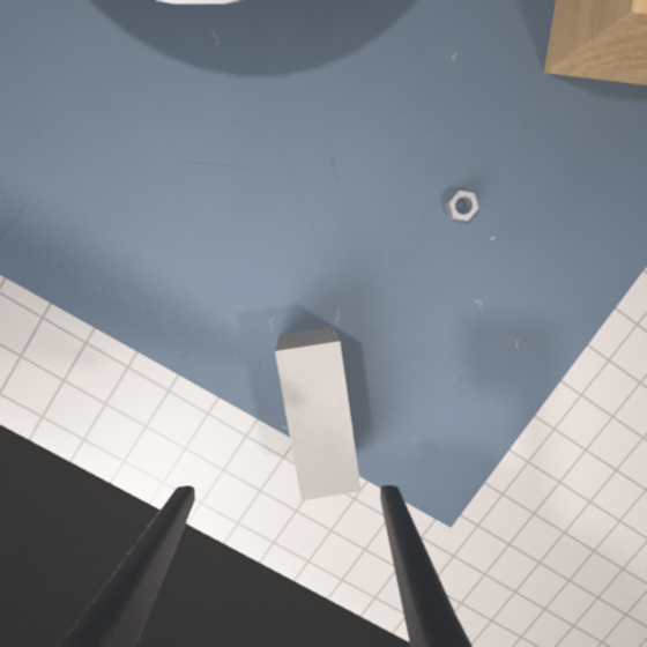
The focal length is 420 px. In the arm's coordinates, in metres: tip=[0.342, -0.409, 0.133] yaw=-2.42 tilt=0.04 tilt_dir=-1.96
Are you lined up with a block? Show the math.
Block: at (318, 413)
Spot straight below the gripper: (291, 429)
Error right in the image ~ 0.012 m
Error up in the image ~ 0.008 m
Image right, in the arm's axes = (cos(yaw), sin(yaw)) = (cos(-2.42), sin(-2.42)) = (-0.751, -0.661)
Image up, in the arm's axes = (-sin(yaw), cos(yaw)) = (0.661, -0.751)
Move = error right * image right + error up * image up = 0.012 * (-0.751, -0.661) + 0.008 * (0.661, -0.751) = (-0.004, -0.014) m
Goal = tip + move = (0.342, -0.409) + (-0.004, -0.014) = (0.338, -0.423) m
Distance to move = sqrt((-0.004)**2 + (-0.014)**2) = 0.015 m
Lined up (within 0.02 m)? 0.015 < 0.02, so yes
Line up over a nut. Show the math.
Nut: at (469, 201)
Spot straight below the gripper: (291, 429)
Error right in the image ~ 0.086 m
Error up in the image ~ 0.103 m
Image right, in the arm's axes = (cos(yaw), sin(yaw)) = (cos(-2.42), sin(-2.42)) = (-0.751, -0.661)
Image up, in the arm's axes = (-sin(yaw), cos(yaw)) = (0.661, -0.751)
Move = error right * image right + error up * image up = 0.086 * (-0.751, -0.661) + 0.103 * (0.661, -0.751) = (0.003, -0.134) m
Goal = tip + move = (0.342, -0.409) + (0.003, -0.134) = (0.345, -0.543) m
Distance to move = sqrt(0.003**2 + (-0.134)**2) = 0.134 m
Lined up already (within 0.02 m)? 0.134 >= 0.02, so no
